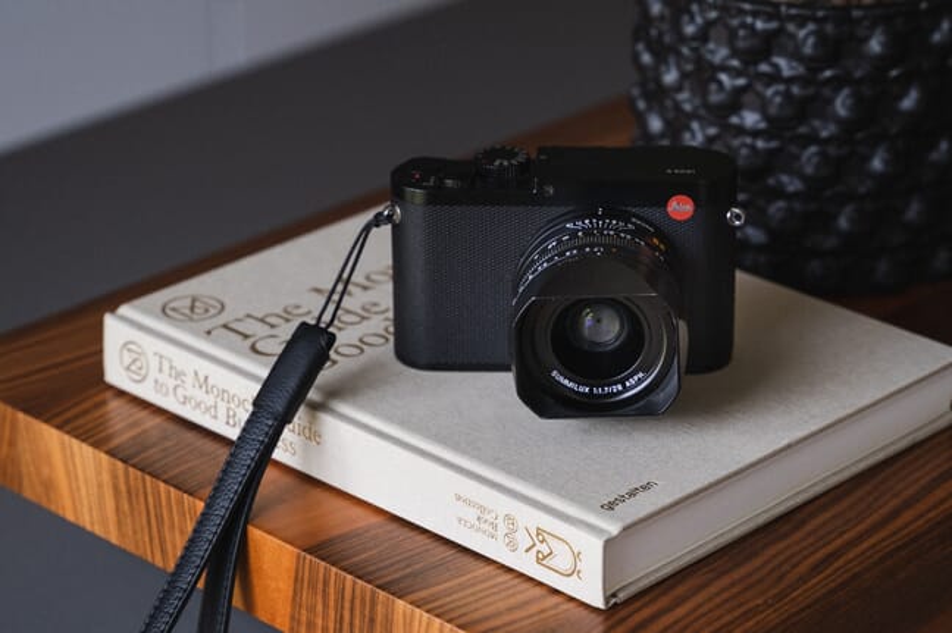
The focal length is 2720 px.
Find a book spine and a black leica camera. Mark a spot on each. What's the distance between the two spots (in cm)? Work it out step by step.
Book spine: at (363, 464), depth ≈ 99.9 cm
Black leica camera: at (567, 270), depth ≈ 97.3 cm
Offset in the image plane ≈ 10.2 cm
Depth offset = 99.9 − 97.3 = 2.6 cm
Total distance = √(offset in the image plane² + depth offset²) = √(10.2² + 2.6²) = 10.5 cm
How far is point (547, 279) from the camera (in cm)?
97.4
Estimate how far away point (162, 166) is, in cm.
144.7
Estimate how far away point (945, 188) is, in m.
1.155
